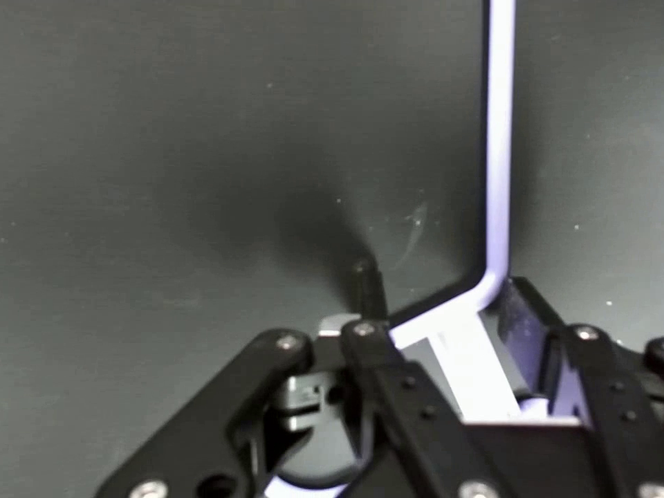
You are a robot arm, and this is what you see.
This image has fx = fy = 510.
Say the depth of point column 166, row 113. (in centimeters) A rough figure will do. Estimated at 15 cm.
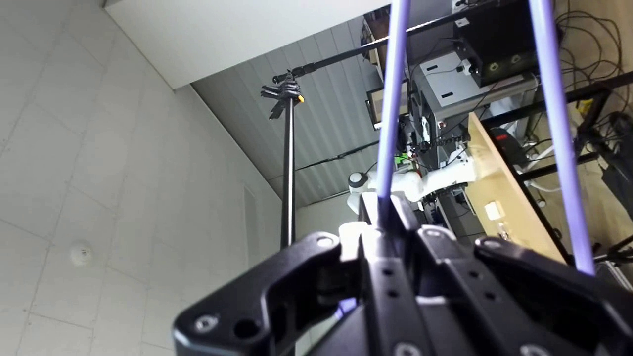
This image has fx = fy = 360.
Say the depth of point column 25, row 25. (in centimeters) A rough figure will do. Estimated at 178 cm.
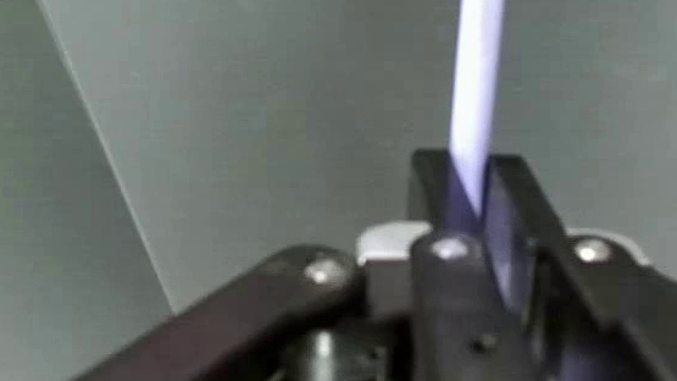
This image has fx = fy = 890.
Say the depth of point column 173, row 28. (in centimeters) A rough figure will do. Estimated at 34 cm.
